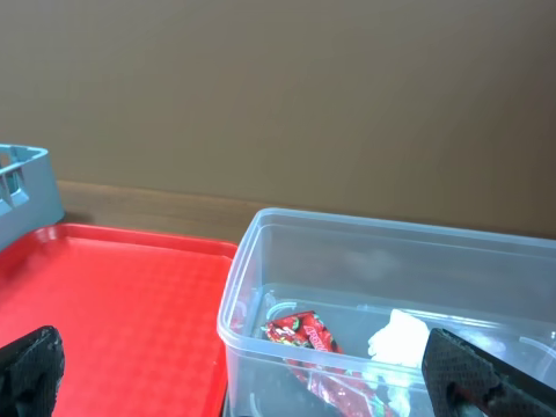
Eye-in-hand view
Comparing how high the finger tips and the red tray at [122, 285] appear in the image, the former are lower.
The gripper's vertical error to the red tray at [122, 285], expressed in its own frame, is 178 mm down.
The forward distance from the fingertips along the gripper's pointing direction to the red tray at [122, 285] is 266 mm.
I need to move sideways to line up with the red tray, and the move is 135 mm left.
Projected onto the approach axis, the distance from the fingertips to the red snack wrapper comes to 193 mm.
